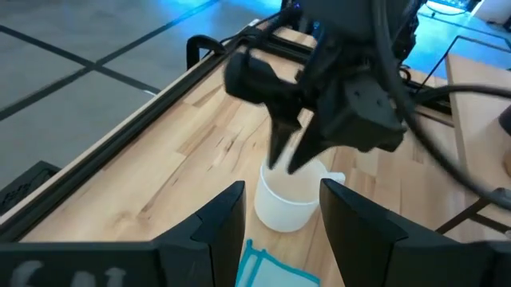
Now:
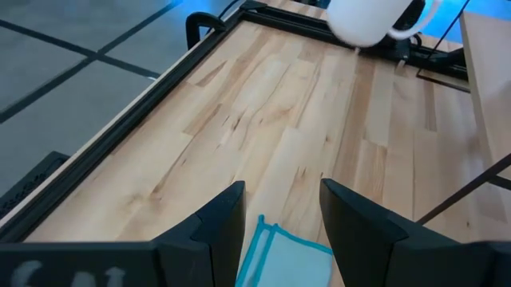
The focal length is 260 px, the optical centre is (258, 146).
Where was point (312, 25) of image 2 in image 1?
[308, 53]
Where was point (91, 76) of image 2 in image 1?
[87, 85]
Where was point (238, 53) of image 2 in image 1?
hidden
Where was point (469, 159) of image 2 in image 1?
[452, 194]
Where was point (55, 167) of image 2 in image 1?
[42, 177]
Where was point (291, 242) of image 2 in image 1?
[277, 269]
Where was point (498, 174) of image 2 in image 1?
[478, 212]
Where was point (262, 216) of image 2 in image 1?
[250, 241]
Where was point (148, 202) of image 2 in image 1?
[136, 221]
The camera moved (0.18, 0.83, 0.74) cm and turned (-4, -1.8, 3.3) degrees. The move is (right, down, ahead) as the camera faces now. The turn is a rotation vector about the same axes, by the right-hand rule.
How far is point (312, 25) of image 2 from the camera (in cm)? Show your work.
In image 1: (308, 53)
Lens distortion: small
With the camera's turn undone = (308, 53) rotated by (4, 1.8, -3.3) degrees = (312, 28)
Parallax in y = 28 - 25 = 3 px, too small to triangulate
Estimated depth ≈ 68.1 cm
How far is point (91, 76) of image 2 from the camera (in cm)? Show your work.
In image 1: (87, 85)
Lens distortion: small
With the camera's turn undone = (87, 85) rotated by (4, 1.8, -3.3) degrees = (92, 77)
Parallax in x = 92 - 91 = 1 px, too small to triangulate
Estimated depth ≈ 177.8 cm
